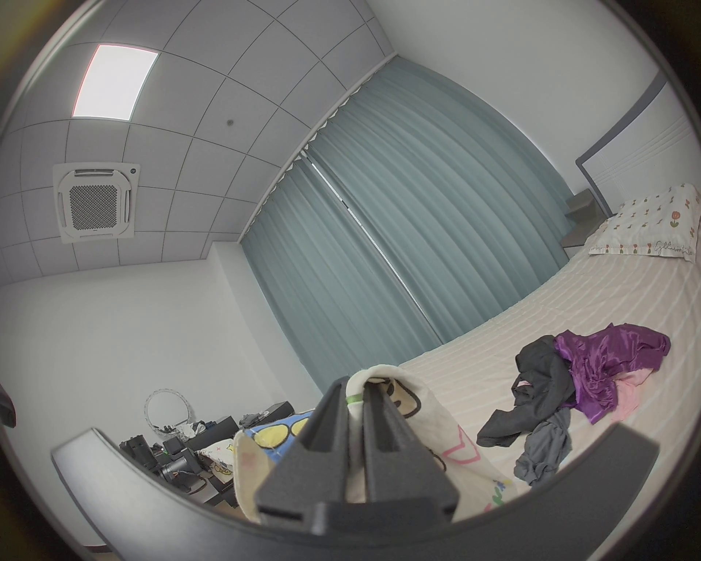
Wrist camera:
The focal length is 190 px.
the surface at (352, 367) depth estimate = 6.4 ft
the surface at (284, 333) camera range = 7.9 ft
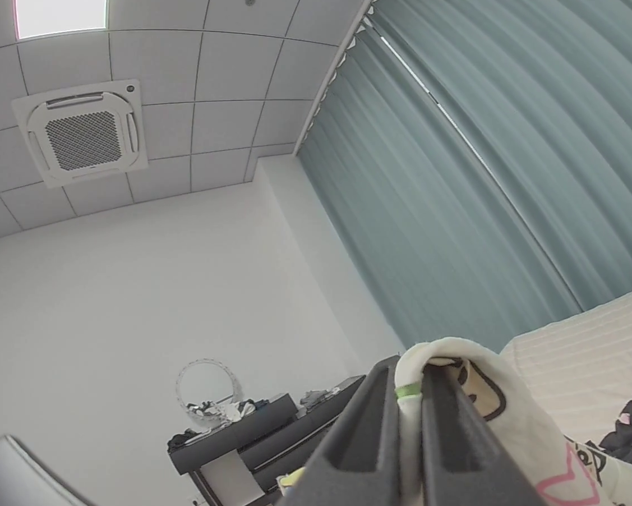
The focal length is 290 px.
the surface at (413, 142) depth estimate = 6.0 ft
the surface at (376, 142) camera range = 7.0 ft
